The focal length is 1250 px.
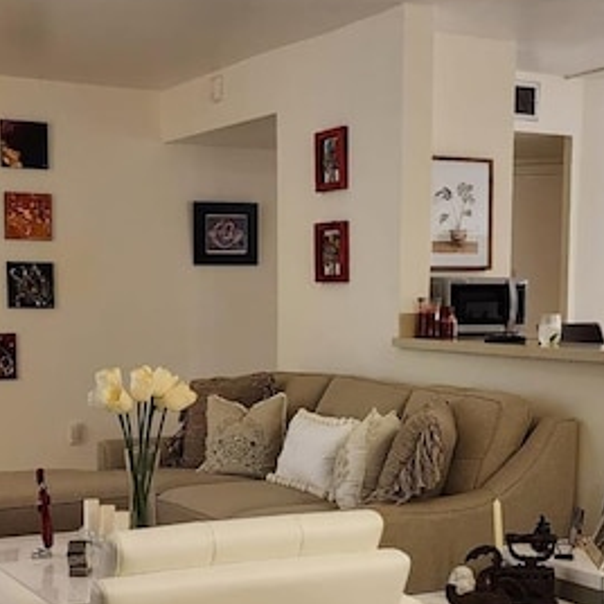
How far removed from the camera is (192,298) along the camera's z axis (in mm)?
7851

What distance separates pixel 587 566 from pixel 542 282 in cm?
590

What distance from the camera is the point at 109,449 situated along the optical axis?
5.90 metres

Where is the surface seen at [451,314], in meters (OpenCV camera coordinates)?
(0.65, 0.05, 5.34)

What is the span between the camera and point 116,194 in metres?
7.62

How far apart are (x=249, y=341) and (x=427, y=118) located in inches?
116

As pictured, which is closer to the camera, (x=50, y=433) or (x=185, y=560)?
(x=185, y=560)

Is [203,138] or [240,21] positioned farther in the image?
[203,138]

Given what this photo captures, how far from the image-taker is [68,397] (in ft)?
24.6

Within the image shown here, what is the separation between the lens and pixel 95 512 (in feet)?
12.4

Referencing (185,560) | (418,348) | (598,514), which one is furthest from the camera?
(418,348)

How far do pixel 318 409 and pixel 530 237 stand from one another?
14.2 ft

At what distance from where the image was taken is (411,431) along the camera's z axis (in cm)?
429

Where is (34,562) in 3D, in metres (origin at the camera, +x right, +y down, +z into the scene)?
(-0.84, 0.83, 3.97)

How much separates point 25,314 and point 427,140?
9.87ft

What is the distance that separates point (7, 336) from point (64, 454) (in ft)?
2.50

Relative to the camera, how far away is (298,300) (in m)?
6.26

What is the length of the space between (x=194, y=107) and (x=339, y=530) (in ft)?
16.4

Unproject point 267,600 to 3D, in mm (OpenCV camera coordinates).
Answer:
(-70, 592, 2446)

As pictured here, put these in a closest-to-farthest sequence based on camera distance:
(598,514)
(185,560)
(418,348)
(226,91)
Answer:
(185,560)
(598,514)
(418,348)
(226,91)

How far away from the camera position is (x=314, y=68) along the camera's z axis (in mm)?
6050

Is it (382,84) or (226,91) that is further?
(226,91)

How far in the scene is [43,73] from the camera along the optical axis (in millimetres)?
7219
